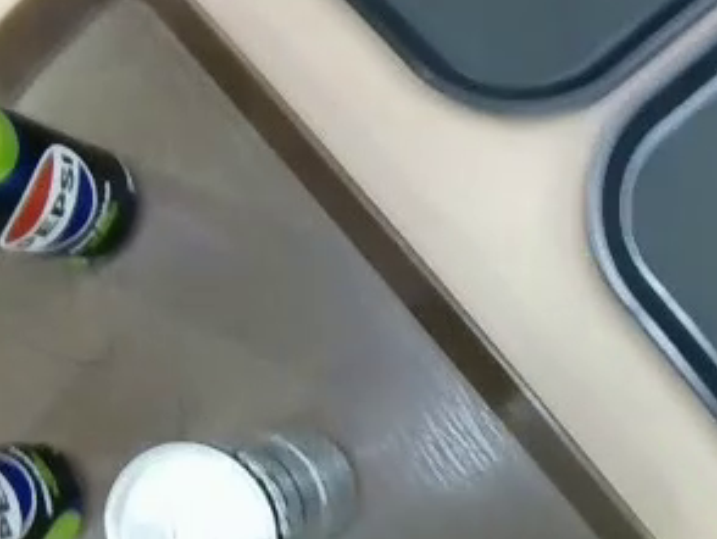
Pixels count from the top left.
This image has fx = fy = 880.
From this vantage point, how far off is the point at <3, 18>? Answer in inches.
Answer: 15.1 inches
From this vantage point, how far off is the glossy brown tray at <430, 532>? Answer in inches.
Answer: 13.4 inches
From this vantage point, how far off is the point at <588, 476>? Answer in inches.
Answer: 12.9 inches
From this vantage point, how far off is the point at <101, 10>? Answer in inches.
Answer: 15.5 inches
From this vantage point, how far off is the point at <35, 281>? Answer in inches.
Answer: 15.3 inches
From this vantage point, how far off is the point at <513, 276>? Answer in inches.
Answer: 13.5 inches
Q: distance between the glossy brown tray at <430, 532> and the point at <513, 276>? Answer in inches.
Answer: 4.2 inches
